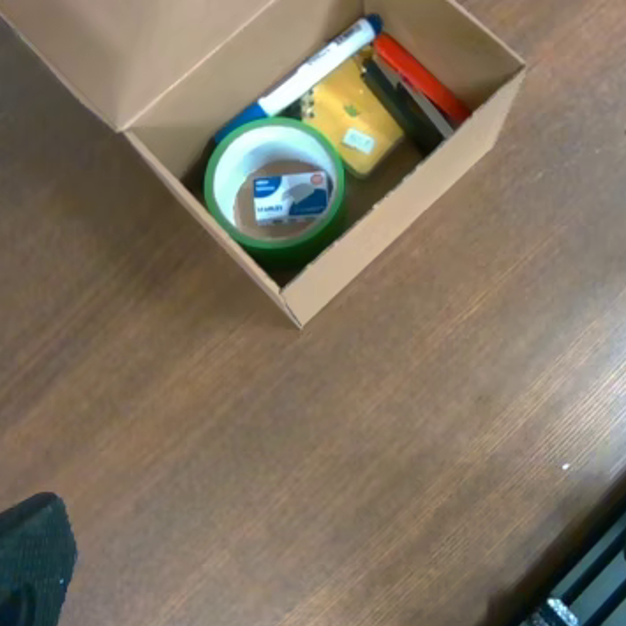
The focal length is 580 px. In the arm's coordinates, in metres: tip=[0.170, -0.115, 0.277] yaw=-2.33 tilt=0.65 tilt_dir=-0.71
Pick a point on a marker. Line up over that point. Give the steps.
Marker: at (365, 29)
Spot straight below the gripper: (371, 455)
Error right in the picture ≈ -0.005 m
Error up in the picture ≈ 0.282 m
Picture right, in the arm's axes = (cos(yaw), sin(yaw)) = (cos(-2.33), sin(-2.33)) = (-0.688, -0.725)
Picture up, in the arm's axes = (-sin(yaw), cos(yaw)) = (0.725, -0.688)
Move = error right * picture right + error up * picture up = -0.005 * (-0.688, -0.725) + 0.282 * (0.725, -0.688) = (0.208, -0.190) m
Goal = tip + move = (0.170, -0.115) + (0.208, -0.190) = (0.378, -0.305) m
Distance to move = sqrt(0.208^2 + (-0.190)^2) = 0.282 m
Lined up before moving (within 0.02 m)? 0.282 >= 0.02, so no
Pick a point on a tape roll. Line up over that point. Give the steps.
Tape roll: at (275, 140)
Spot straight below the gripper: (371, 455)
Error right in the picture ≈ -0.065 m
Error up in the picture ≈ 0.207 m
Picture right, in the arm's axes = (cos(yaw), sin(yaw)) = (cos(-2.33), sin(-2.33)) = (-0.688, -0.725)
Picture up, in the arm's axes = (-sin(yaw), cos(yaw)) = (0.725, -0.688)
Move = error right * picture right + error up * picture up = -0.065 * (-0.688, -0.725) + 0.207 * (0.725, -0.688) = (0.195, -0.095) m
Goal = tip + move = (0.170, -0.115) + (0.195, -0.095) = (0.365, -0.210) m
Distance to move = sqrt(0.195^2 + (-0.095)^2) = 0.217 m
Lined up before moving (within 0.02 m)? 0.217 >= 0.02, so no
